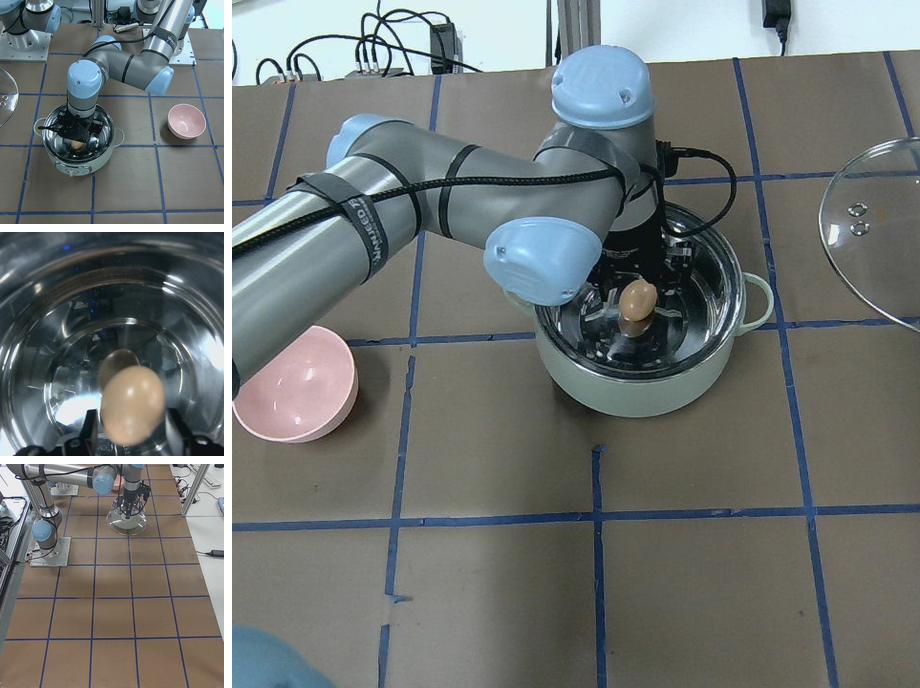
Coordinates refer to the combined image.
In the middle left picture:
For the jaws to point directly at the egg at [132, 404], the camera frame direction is up.
